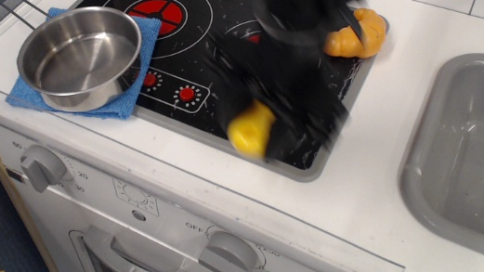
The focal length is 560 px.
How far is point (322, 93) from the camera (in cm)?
34.1
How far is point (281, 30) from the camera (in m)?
0.307
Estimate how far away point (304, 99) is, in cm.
33.5
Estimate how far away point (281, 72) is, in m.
0.333
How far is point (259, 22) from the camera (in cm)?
31.6
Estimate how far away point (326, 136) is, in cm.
34.2
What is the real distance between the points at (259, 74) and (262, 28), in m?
0.032
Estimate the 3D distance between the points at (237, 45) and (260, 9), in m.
0.049
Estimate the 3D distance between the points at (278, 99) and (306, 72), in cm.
2.5
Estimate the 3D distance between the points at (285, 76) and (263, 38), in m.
0.026
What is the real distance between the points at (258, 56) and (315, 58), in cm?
4.0
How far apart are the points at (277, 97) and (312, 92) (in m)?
0.027
